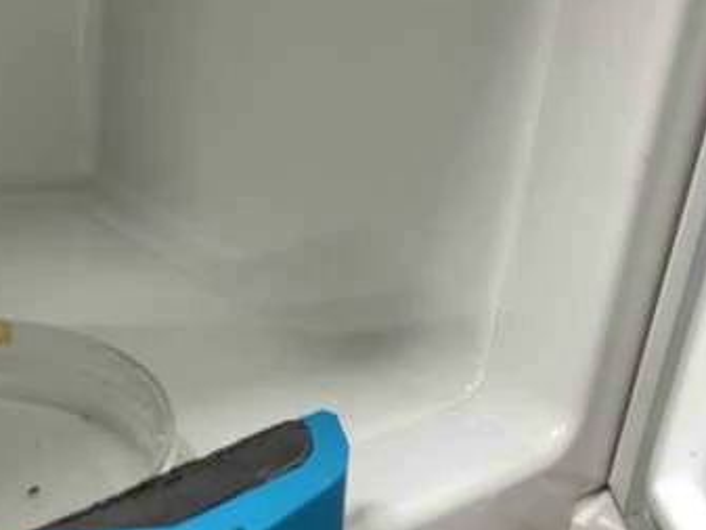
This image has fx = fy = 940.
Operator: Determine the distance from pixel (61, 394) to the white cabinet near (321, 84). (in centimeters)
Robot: 12.2
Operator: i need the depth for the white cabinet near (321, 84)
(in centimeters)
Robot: 28.2
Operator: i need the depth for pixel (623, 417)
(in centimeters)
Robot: 23.9
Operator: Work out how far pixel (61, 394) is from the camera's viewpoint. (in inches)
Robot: 8.4
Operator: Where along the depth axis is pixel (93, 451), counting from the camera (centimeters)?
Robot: 19.8
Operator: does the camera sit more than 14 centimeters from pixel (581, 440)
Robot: yes
